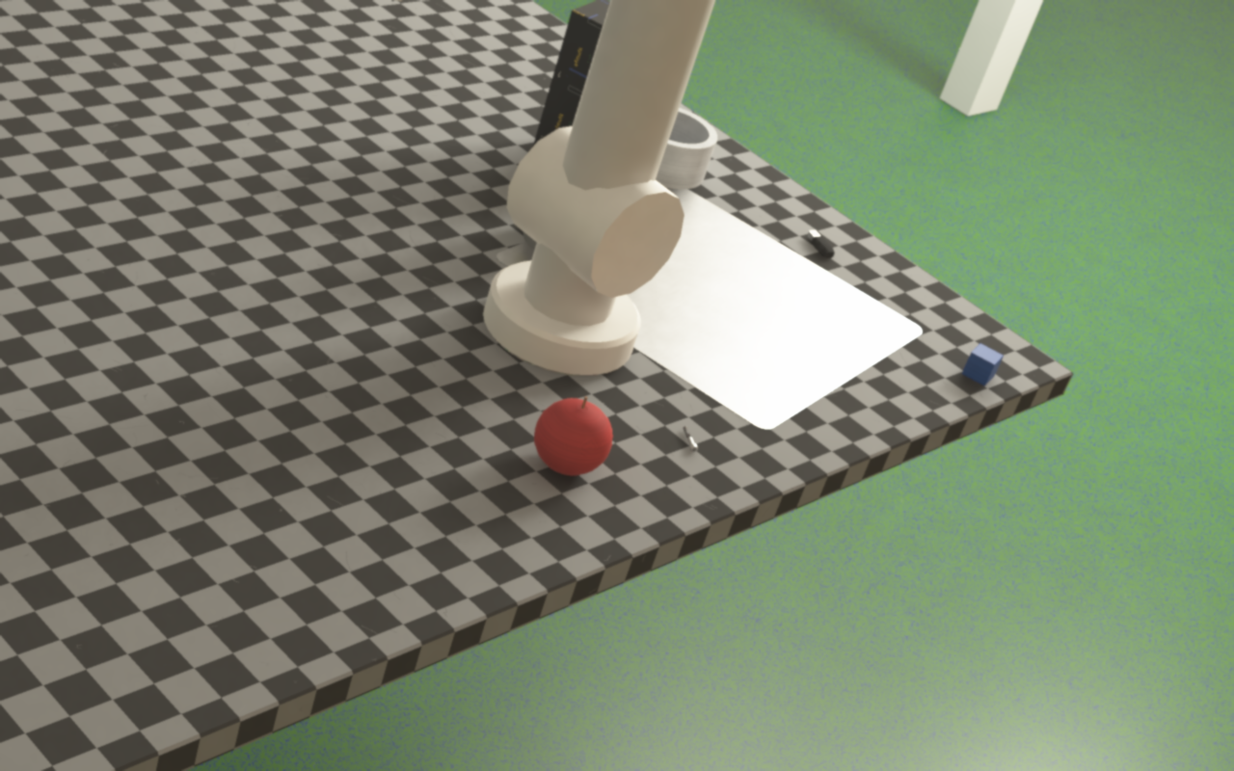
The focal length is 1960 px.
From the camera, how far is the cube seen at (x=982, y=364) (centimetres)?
183

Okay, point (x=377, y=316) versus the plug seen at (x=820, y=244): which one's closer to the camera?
point (x=377, y=316)

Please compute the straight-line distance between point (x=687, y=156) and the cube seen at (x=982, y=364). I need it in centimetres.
37

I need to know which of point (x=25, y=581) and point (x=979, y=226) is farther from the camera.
point (x=979, y=226)

